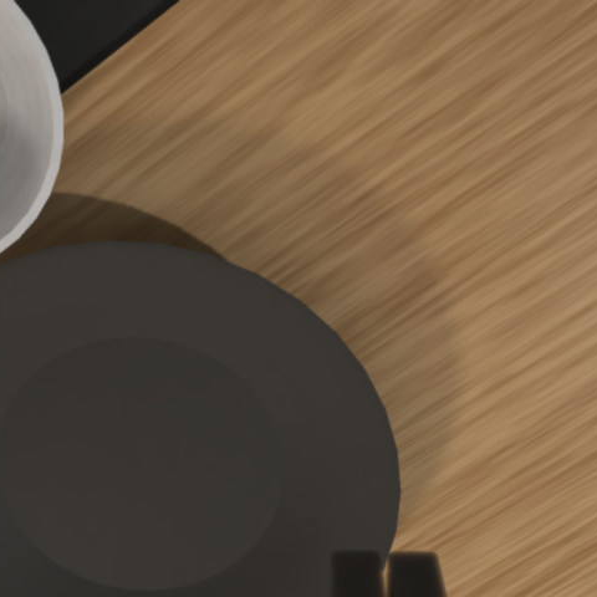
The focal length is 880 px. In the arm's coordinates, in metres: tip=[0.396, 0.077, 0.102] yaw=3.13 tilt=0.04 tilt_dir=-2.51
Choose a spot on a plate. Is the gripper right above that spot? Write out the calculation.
Plate: at (126, 435)
Going straight down, the gripper lands at: (312, 216)
Error right in the image ≈ -0.068 m
Error up in the image ≈ -0.082 m
Image right, in the arm's axes = (cos(yaw), sin(yaw)) = (cos(3.13), sin(3.13)) = (-1.000, 0.012)
Image up, in the arm's axes = (-sin(yaw), cos(yaw)) = (-0.012, -1.000)
Move = error right · image right + error up · image up = -0.068 · (-1.000, 0.012) + (-0.082) · (-0.012, -1.000) = (0.069, 0.081) m
Target = tip + move = (0.396, 0.077) + (0.069, 0.081) = (0.465, 0.158) m
Length of the move = √(0.069² + 0.081²) = 0.106 m
Lined up (within 0.02 m)? 0.106 ≥ 0.02, so no
